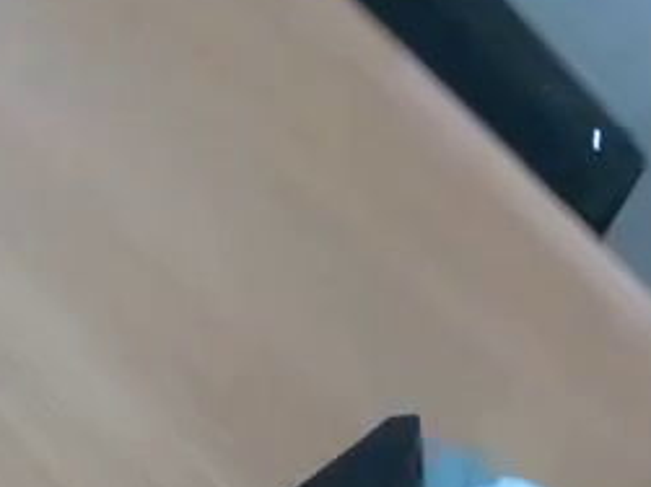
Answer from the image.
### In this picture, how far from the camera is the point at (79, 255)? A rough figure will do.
around 0.20 meters

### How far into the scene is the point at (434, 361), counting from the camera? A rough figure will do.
around 0.19 meters

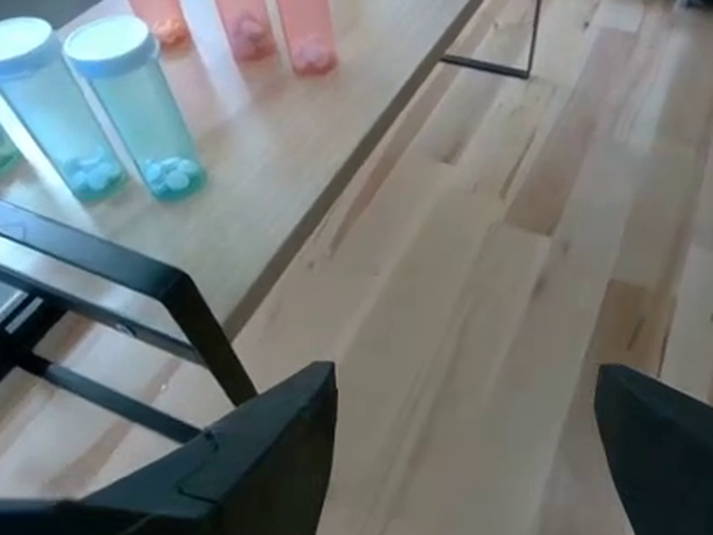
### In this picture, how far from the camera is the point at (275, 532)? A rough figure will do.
around 0.07 meters

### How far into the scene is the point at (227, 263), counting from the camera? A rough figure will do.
around 0.21 meters

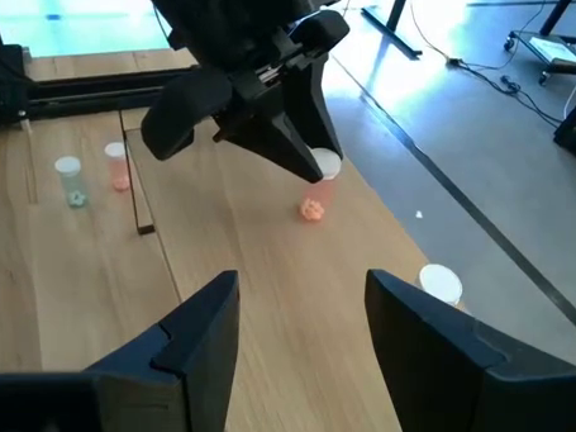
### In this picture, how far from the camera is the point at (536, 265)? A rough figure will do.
around 1.75 meters

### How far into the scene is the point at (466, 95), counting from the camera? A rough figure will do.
around 2.67 meters

